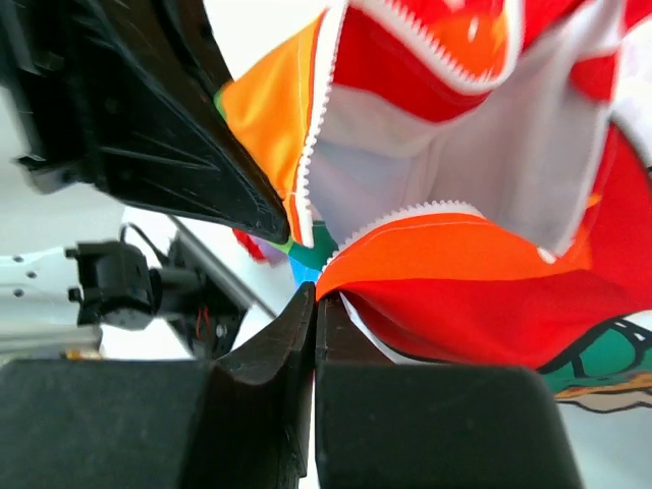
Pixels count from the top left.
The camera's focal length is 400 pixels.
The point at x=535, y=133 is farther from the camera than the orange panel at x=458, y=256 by 12.8 cm.
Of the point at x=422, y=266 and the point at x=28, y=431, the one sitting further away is the point at x=422, y=266.
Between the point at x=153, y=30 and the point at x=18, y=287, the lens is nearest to the point at x=153, y=30.
